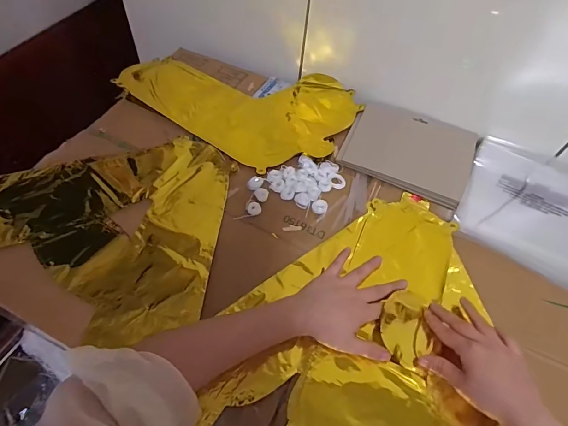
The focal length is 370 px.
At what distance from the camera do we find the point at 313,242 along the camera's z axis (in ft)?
1.715

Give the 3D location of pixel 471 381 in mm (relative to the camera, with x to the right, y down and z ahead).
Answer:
(195, 177, 397)

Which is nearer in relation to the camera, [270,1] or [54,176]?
[54,176]

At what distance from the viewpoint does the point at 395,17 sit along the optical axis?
1.914 ft

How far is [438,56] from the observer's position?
61.5 cm

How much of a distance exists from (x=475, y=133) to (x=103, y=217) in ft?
2.053

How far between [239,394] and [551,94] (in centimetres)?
63.0

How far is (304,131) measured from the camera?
2.094 ft

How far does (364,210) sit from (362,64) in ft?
0.869

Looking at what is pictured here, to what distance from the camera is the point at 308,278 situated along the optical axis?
19.38 inches

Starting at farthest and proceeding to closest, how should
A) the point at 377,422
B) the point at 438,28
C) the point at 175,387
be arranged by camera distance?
the point at 438,28, the point at 377,422, the point at 175,387

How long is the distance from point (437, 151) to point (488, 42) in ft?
0.576

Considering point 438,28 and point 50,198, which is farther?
point 438,28

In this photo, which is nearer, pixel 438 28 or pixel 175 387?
pixel 175 387

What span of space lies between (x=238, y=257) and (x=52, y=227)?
268 millimetres

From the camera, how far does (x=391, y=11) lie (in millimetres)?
578

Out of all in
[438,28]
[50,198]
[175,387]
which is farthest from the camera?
[438,28]

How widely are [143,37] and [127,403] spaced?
807mm

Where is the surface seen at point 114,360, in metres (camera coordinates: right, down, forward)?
(-0.159, 0.138, 0.336)

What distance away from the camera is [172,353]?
1.360 ft

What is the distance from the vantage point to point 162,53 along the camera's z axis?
82.0cm

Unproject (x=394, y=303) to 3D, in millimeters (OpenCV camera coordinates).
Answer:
(134, 110, 459)

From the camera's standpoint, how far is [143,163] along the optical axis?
0.571 metres
